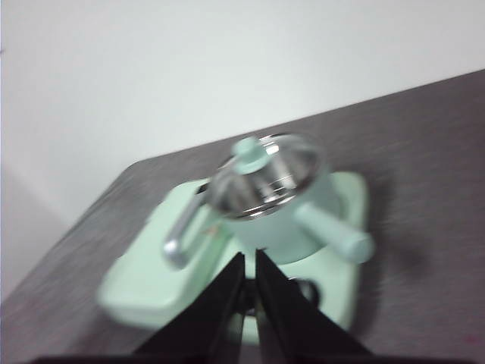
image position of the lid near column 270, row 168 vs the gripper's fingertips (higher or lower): higher
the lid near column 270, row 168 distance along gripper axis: 0.297m
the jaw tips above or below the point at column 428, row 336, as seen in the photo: above
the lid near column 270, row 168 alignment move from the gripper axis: 0.027m right, 0.067m down
